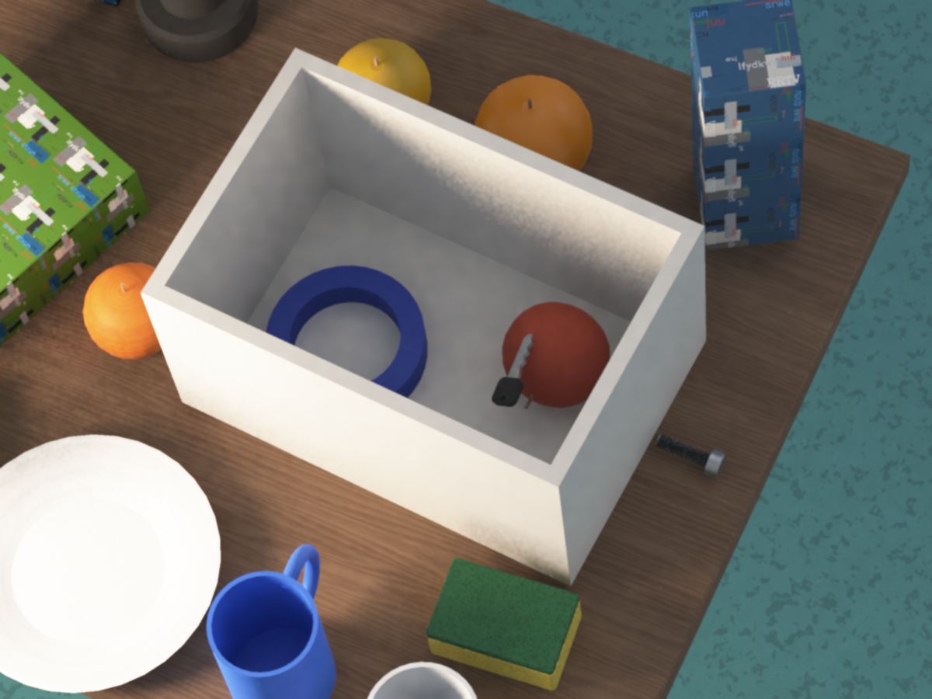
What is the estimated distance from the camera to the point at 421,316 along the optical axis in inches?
84.22

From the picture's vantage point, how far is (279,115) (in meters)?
2.06

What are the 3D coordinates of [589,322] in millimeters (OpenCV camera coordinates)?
(82, -18, 2086)

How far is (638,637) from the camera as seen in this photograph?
6.753 feet

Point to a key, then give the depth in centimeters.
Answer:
(512, 382), 206.0 centimeters

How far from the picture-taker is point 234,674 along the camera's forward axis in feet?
6.46

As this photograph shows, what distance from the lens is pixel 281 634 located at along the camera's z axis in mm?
2073

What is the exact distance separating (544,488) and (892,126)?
1391 mm

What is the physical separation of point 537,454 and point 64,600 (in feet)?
1.08

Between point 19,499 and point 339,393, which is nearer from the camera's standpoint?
point 339,393

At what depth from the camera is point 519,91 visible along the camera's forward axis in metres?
2.15

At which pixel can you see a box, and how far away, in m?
[747,121], 2.016 m

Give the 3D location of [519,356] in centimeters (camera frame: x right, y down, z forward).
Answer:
(3.6, 0.5, 206.9)

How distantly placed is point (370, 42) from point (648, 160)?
21.2 cm

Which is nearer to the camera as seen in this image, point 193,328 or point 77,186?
point 193,328

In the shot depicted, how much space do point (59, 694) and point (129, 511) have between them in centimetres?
96.2

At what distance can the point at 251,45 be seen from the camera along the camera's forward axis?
2.27m

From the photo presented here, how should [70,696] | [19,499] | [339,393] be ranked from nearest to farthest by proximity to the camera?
[339,393], [19,499], [70,696]

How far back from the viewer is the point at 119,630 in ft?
6.83
